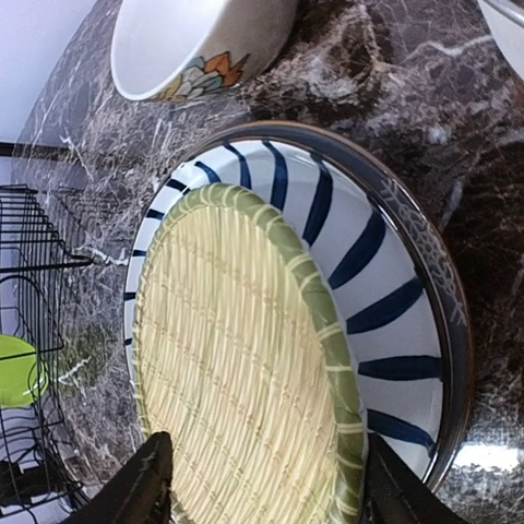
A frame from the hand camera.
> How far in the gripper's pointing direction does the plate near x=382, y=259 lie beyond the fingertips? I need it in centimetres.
4.9
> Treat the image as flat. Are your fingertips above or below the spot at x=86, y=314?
below
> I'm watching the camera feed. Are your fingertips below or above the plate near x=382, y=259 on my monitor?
below
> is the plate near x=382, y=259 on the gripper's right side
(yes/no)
yes
